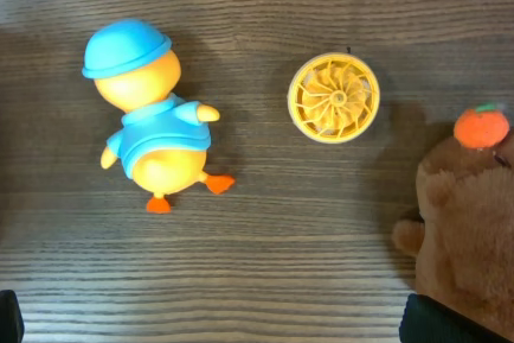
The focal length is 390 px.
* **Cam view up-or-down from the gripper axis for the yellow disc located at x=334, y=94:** up
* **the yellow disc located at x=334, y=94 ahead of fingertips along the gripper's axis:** 15 centimeters
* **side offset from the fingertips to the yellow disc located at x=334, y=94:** right by 7 centimeters
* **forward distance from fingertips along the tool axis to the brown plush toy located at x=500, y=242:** 8 centimeters
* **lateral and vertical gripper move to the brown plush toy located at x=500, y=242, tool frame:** right by 13 centimeters; down by 3 centimeters
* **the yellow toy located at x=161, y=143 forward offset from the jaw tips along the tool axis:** 13 centimeters
